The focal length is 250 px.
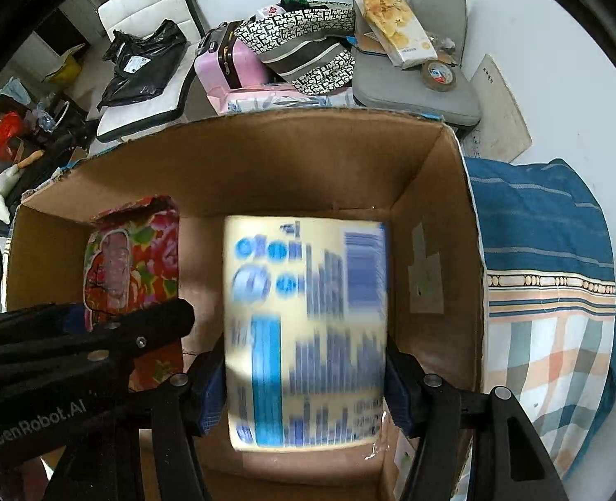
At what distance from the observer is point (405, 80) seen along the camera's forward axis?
57.1 cm

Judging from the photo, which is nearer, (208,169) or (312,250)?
(312,250)

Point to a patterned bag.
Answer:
(306, 37)

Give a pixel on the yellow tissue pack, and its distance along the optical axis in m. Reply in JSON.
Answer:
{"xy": [306, 326], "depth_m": 0.086}

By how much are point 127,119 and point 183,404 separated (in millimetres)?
963

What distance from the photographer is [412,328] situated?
0.13m

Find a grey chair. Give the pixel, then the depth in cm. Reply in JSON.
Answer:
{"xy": [409, 83], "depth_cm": 56.9}

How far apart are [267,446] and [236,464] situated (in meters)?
0.14

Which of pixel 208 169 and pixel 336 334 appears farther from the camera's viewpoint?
pixel 208 169

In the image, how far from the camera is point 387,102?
574 mm

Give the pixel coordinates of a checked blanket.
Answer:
(554, 355)

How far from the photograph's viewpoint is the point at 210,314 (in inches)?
7.14

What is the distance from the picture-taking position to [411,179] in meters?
0.13

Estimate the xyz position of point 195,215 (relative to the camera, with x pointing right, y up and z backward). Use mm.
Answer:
(-90, 29, -189)

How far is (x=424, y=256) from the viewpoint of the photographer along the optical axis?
12.2cm

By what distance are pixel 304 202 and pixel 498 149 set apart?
2.203 feet

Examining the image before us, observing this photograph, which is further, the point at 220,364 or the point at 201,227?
the point at 201,227

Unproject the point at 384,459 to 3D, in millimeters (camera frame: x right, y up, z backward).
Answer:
(62, -165, -145)

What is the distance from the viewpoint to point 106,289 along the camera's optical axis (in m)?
0.11

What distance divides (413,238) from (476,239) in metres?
0.06

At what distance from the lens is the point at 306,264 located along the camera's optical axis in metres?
0.09

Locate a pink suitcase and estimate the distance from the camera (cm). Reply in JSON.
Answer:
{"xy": [228, 67], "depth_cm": 61.6}
